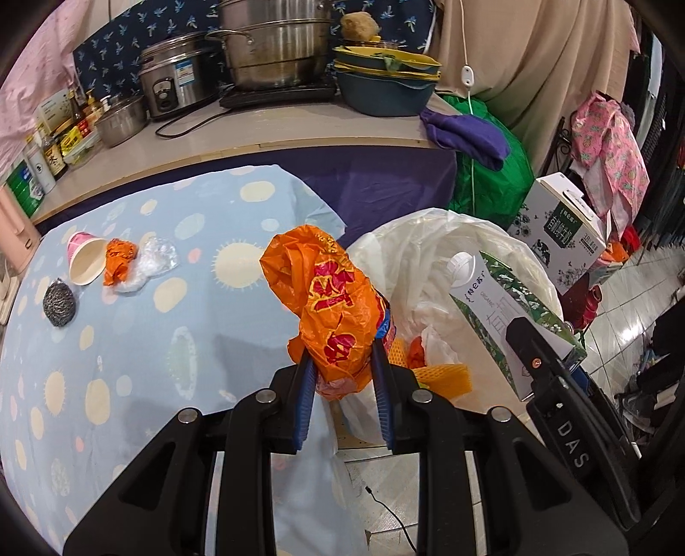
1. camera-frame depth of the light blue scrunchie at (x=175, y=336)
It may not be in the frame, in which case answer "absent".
absent
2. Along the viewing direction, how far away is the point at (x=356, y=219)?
67.7 centimetres
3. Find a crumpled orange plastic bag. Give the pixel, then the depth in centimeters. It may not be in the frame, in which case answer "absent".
(x=338, y=317), 10.2 centimetres
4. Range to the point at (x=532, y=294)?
13.9 centimetres
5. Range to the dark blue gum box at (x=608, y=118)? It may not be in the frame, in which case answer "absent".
absent
